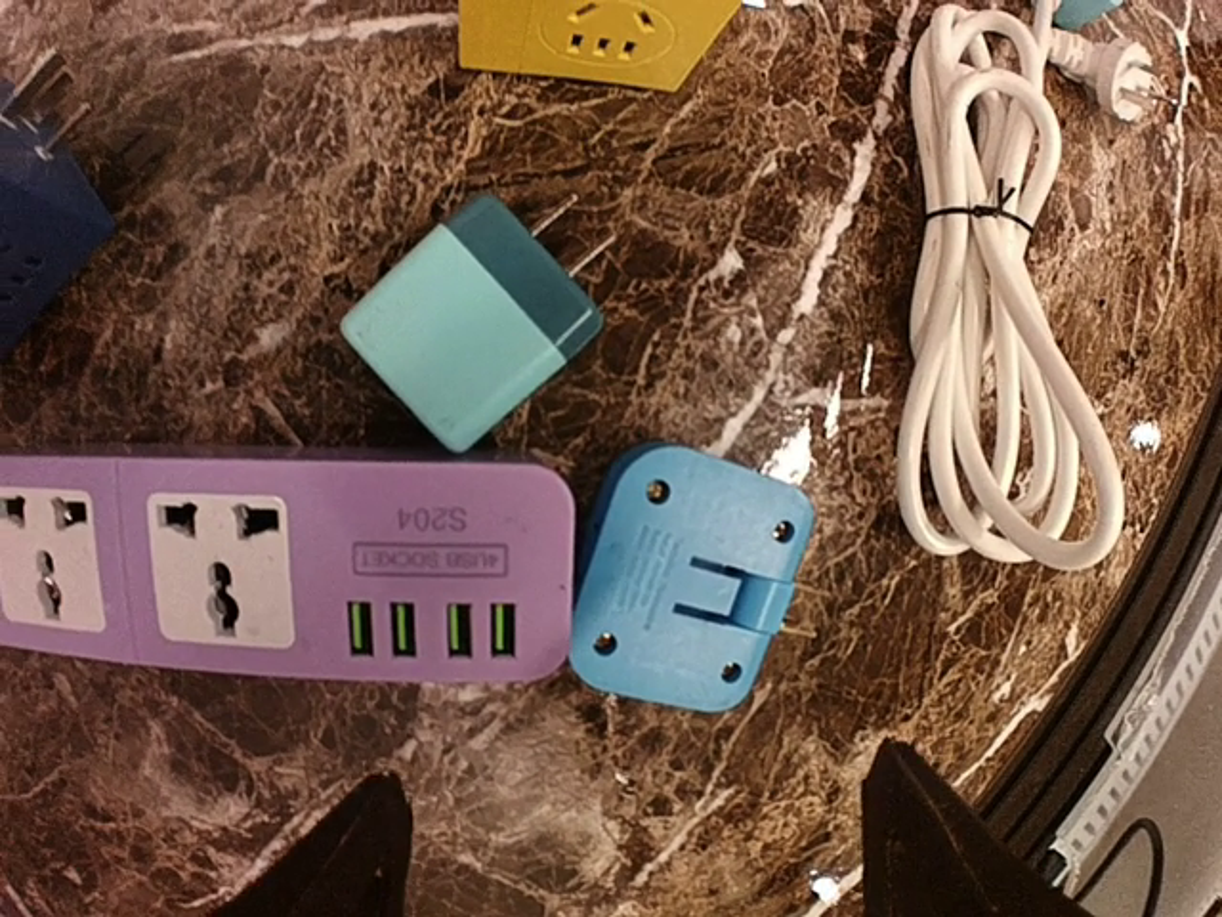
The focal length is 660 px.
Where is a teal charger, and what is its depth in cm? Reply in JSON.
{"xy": [478, 316], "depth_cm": 13.3}
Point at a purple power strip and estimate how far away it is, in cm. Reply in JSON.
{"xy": [302, 564], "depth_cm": 12.7}
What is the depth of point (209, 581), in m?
0.125
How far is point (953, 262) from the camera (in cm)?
15.4
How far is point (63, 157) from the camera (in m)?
0.119
